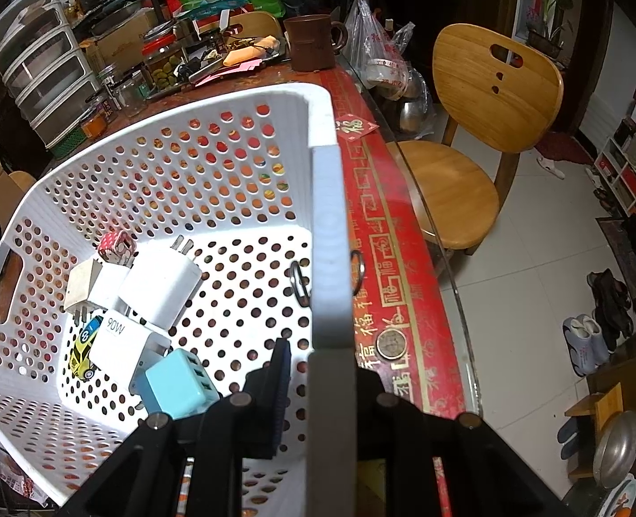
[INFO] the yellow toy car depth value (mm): 177
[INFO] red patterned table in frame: yes
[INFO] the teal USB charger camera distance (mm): 146
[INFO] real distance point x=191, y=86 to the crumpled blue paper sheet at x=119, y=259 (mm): no crumpled blue paper sheet in view
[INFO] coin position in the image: x=389, y=343
